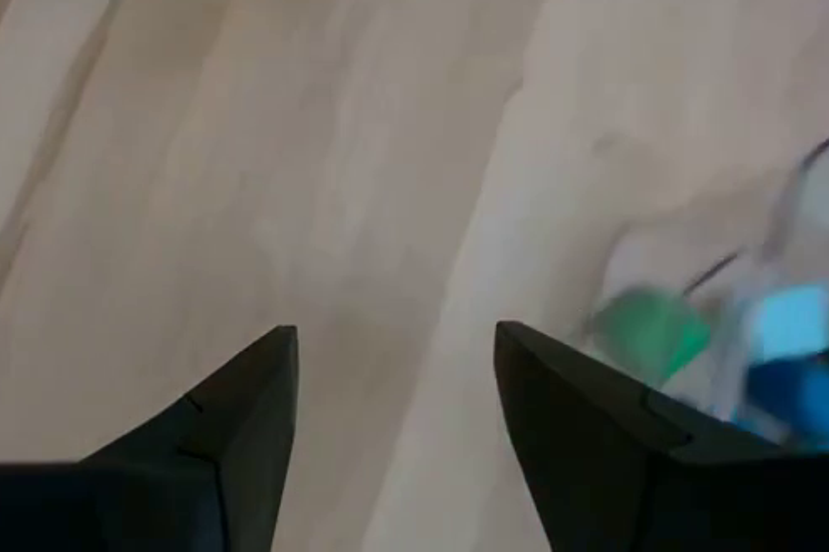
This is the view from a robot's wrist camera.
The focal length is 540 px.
**Question:** Current distance from fingertips to the light blue block at <794, 323>, in millimeters?
**Answer:** approx. 233 millimeters

